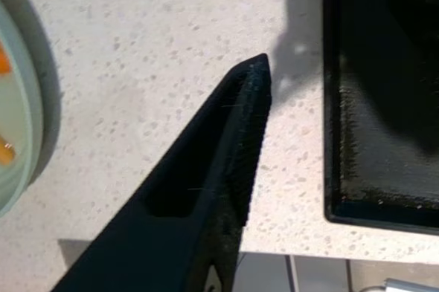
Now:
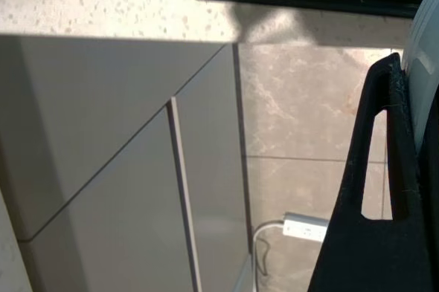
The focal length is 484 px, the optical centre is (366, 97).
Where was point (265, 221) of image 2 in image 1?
[366, 287]
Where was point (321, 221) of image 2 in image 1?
[424, 288]
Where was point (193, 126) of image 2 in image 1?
hidden
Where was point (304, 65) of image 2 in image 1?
hidden
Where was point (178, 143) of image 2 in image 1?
hidden
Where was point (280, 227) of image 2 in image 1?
out of view
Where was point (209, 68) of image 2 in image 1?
hidden
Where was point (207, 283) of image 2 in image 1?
out of view
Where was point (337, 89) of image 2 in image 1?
hidden
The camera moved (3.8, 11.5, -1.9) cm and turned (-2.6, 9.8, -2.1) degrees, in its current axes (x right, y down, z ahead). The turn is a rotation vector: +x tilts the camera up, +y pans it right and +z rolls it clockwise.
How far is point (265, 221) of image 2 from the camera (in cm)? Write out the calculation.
Match in image 1: (366, 287)
Lens distortion: small
Without the rotation = (366, 287) rotated by (2.6, -9.8, 2.1) degrees = (276, 263)
Parallax in y = 263 - 221 = 42 px
Pixels from centre = 263 - 97 = 166 px
Depth = (focal length · move down - pixels from centre · move ahead) / parallax = (484 · 11.5 - 166 · (-1.9)) / 42 = (5566 - (-315.4)) / 42 = 5881.4 / 42 = 140.0 cm
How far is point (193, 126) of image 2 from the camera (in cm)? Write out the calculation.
Match in image 1: hidden, so can't triangulate
Depth by eye ≈ 85.8 cm
